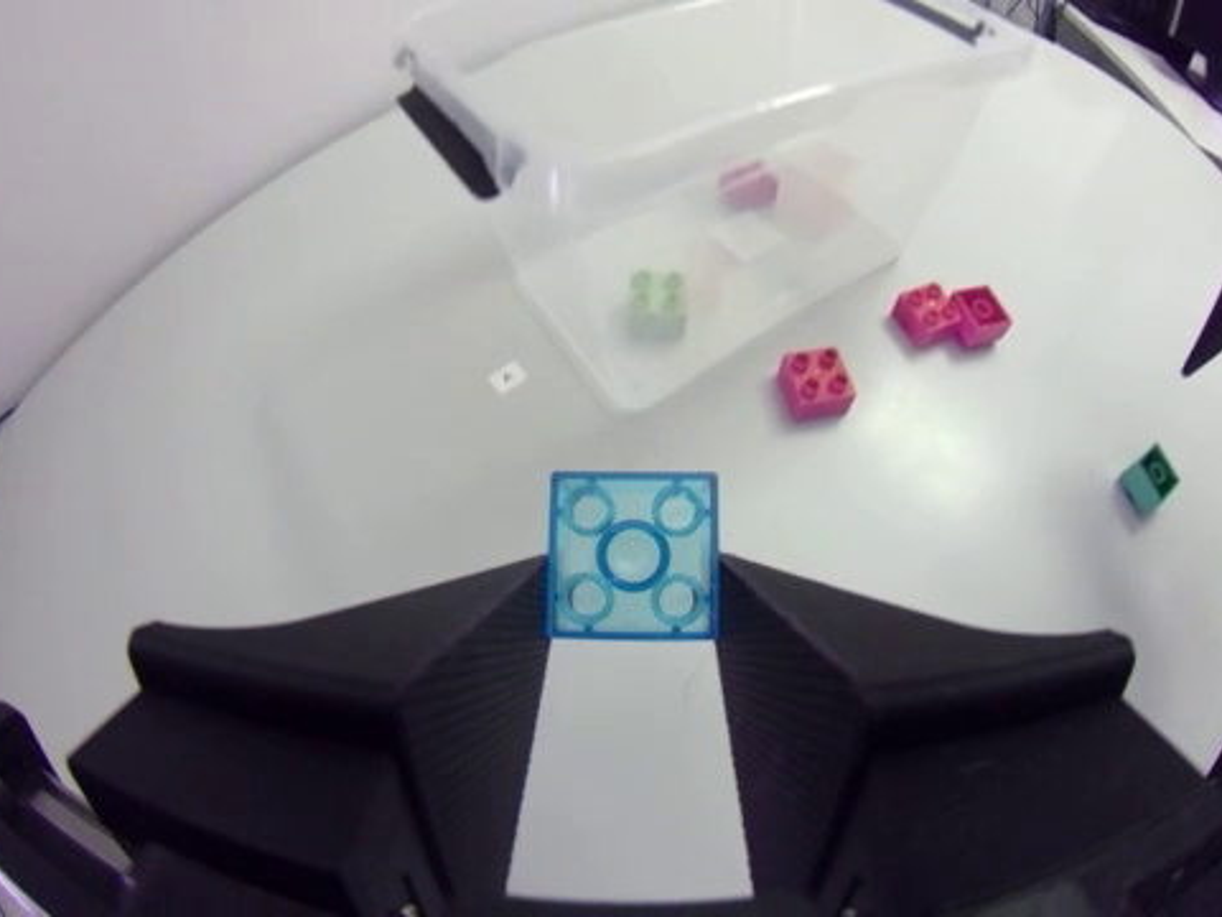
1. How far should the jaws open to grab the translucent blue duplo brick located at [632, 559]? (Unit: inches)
1.2
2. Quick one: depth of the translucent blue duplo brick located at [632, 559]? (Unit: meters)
0.103
